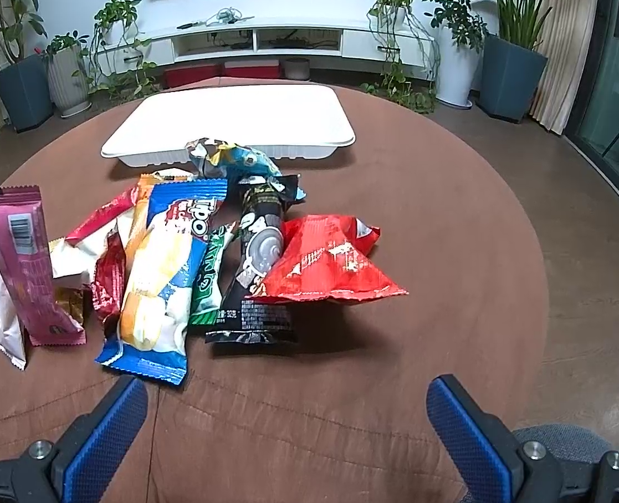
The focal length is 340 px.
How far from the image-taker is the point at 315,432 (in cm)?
16.6

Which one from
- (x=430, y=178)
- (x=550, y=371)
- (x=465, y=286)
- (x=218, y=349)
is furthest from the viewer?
(x=550, y=371)

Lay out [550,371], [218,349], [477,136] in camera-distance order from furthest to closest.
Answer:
[477,136]
[550,371]
[218,349]

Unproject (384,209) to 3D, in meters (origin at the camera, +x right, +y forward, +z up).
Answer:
(0.072, 0.319, 0.040)

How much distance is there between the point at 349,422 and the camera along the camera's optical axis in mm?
172

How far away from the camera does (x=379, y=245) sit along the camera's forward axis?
11.06 inches

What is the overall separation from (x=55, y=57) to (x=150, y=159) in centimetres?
238.7

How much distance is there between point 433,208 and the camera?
0.328 m

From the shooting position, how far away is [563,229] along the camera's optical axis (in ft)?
4.016

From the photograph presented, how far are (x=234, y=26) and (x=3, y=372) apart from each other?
7.404 ft

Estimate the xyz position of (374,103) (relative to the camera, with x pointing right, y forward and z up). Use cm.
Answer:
(11.4, 54.0, 25.5)

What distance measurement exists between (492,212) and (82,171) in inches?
19.87

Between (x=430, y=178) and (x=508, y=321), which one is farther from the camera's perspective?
(x=430, y=178)

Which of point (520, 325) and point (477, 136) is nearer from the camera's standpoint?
point (520, 325)

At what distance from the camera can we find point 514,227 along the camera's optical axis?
31.9 centimetres

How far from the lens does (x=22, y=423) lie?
0.136 m

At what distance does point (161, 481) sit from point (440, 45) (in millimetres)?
2443

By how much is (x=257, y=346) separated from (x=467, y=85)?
2417mm

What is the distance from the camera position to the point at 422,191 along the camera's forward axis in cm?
34.9

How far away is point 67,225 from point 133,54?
2203 millimetres

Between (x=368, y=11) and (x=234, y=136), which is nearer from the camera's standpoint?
(x=234, y=136)

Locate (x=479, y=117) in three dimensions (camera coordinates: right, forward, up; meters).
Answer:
(1.154, 1.974, 0.920)

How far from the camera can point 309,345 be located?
207 mm
